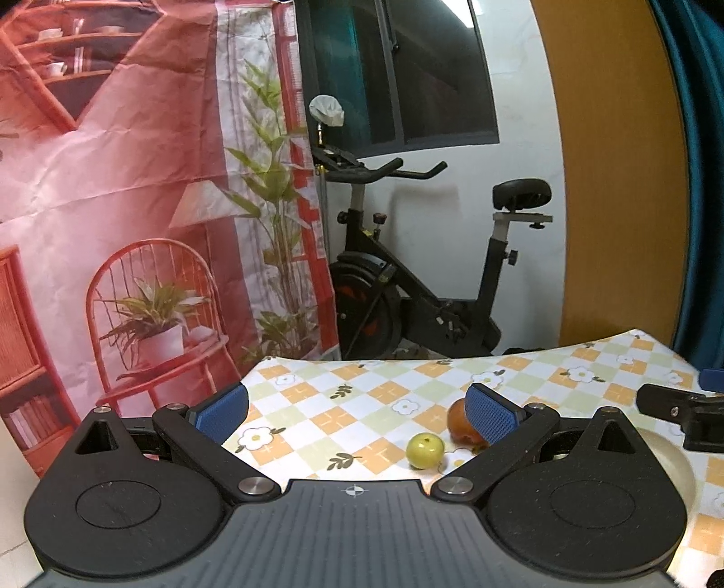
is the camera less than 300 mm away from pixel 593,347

no

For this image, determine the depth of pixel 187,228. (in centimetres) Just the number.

82.2

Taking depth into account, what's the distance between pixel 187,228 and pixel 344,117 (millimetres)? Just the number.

1206

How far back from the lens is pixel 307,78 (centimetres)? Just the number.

158.8

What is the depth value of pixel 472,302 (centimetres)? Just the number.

116.2

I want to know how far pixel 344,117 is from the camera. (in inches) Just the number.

64.0

